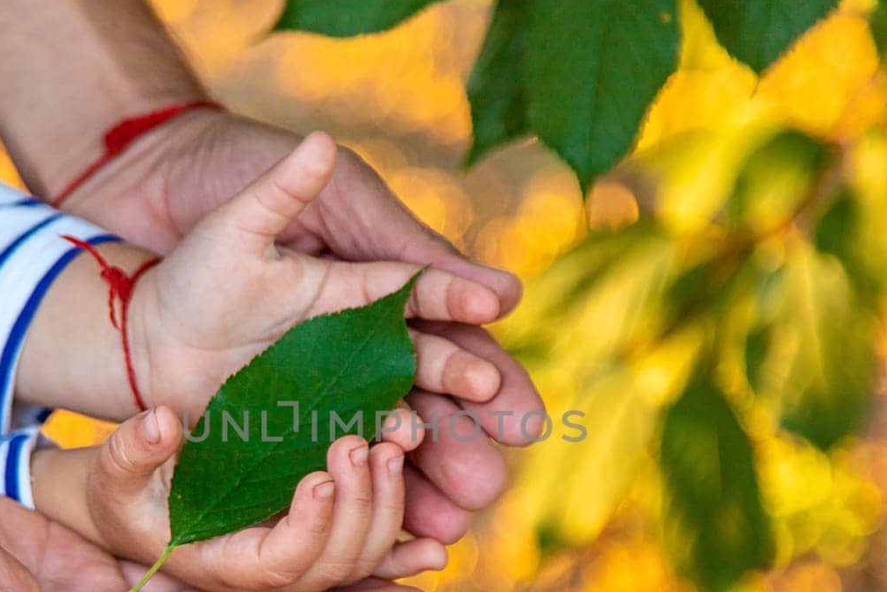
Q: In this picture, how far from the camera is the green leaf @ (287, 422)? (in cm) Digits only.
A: 47.8
